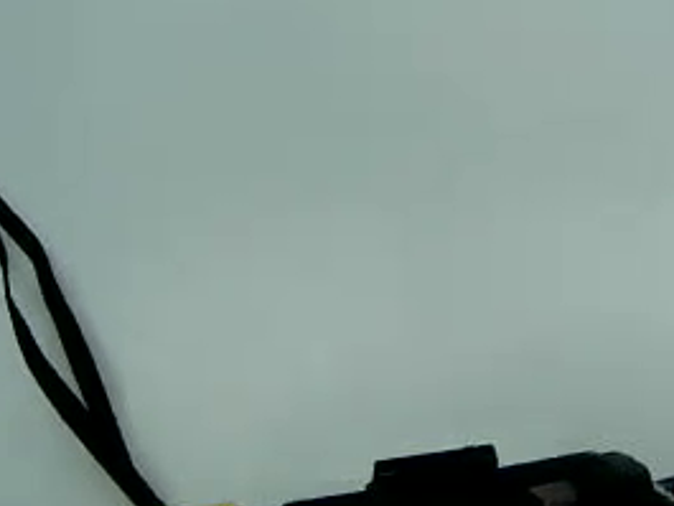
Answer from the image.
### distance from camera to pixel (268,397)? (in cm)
Estimated at 15.9 centimeters.

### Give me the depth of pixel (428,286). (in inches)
It's roughly 6.7 inches from the lens.

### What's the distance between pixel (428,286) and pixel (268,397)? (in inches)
Somewhere around 2.4 inches.

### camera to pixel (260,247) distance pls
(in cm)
18.0 centimeters.

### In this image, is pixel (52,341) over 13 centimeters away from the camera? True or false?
true

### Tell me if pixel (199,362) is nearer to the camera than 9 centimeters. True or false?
false

